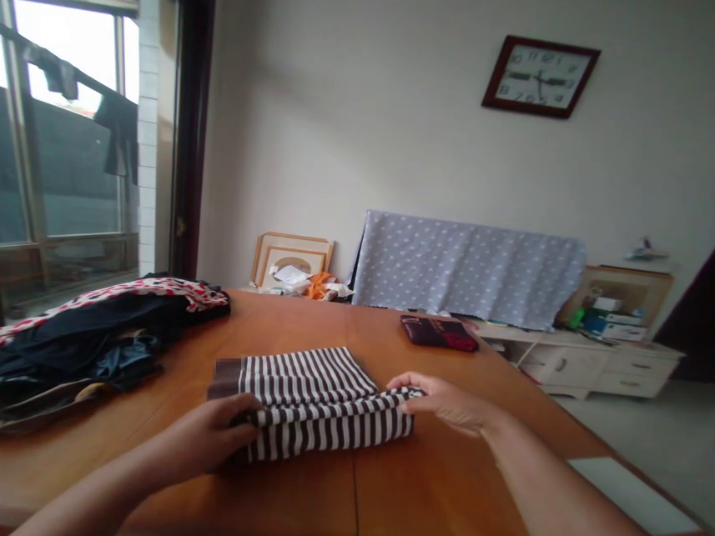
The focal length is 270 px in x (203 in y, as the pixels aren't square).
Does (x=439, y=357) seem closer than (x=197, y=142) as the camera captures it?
Yes

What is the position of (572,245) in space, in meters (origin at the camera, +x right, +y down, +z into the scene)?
(1.251, -0.174, 1.669)

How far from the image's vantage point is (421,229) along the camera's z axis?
4.985 feet

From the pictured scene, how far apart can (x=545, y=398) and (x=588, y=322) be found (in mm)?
1826

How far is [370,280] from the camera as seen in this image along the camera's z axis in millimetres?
1575

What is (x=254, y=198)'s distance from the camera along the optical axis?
158.8 cm

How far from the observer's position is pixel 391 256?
154.0 centimetres

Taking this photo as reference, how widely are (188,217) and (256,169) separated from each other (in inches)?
21.46

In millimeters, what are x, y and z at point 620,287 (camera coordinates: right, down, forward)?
(1918, 193, 2117)

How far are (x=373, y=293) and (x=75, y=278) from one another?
1.732m

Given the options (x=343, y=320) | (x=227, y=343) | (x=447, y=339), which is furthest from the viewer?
(x=343, y=320)

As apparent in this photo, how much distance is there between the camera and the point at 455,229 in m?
1.548

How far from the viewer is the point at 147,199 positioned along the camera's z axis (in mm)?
1335

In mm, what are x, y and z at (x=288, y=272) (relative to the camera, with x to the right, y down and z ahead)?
(-455, 42, 1700)

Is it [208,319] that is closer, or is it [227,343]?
[227,343]

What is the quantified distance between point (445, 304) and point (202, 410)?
160.1 cm

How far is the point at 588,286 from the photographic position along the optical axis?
6.794 ft

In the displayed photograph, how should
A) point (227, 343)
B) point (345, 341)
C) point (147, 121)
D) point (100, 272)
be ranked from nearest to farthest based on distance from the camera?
point (227, 343) < point (345, 341) < point (147, 121) < point (100, 272)

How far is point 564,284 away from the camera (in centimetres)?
174.7

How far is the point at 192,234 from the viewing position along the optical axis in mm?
1458

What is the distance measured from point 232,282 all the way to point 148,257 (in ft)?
1.661

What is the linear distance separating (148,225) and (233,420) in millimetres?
1591

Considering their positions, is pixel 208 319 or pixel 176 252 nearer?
pixel 208 319
